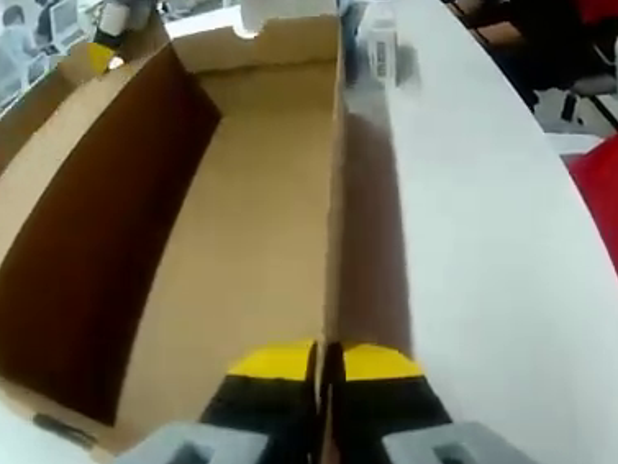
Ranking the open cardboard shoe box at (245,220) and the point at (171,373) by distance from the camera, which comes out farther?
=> The open cardboard shoe box at (245,220)
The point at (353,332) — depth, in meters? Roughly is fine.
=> Around 0.18 meters
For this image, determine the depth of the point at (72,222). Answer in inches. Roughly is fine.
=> Around 7 inches
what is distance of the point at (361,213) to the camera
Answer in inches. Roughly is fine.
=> Around 9 inches
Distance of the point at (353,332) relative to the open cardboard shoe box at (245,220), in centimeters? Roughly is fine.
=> Around 10 centimeters
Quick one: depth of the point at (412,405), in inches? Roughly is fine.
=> Around 3 inches
